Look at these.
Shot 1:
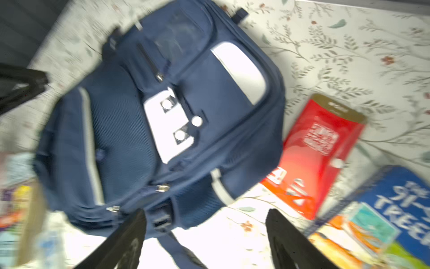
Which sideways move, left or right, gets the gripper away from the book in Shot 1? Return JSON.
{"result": "left"}
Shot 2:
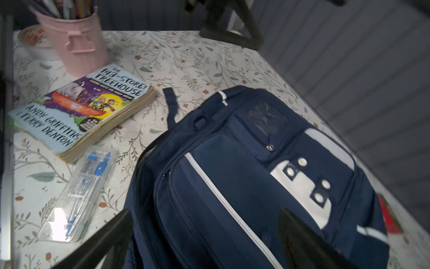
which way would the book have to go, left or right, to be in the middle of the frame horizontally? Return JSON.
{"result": "right"}
